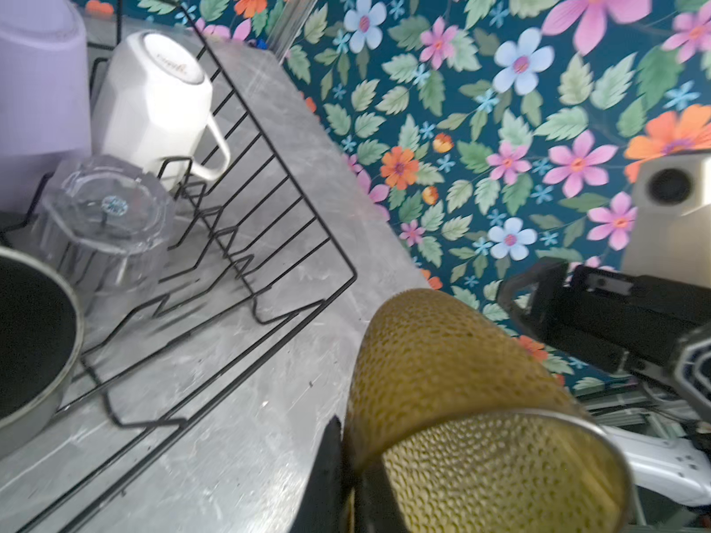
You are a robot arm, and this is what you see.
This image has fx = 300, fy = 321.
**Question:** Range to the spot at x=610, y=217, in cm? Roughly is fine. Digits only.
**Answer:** 54

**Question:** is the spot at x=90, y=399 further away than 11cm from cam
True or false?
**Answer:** true

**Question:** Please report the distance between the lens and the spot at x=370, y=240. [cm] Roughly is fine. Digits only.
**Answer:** 59

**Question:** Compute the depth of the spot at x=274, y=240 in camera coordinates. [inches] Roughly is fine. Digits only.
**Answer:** 16

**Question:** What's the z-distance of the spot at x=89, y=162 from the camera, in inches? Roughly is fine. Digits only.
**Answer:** 7

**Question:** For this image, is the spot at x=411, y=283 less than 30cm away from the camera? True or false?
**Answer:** false

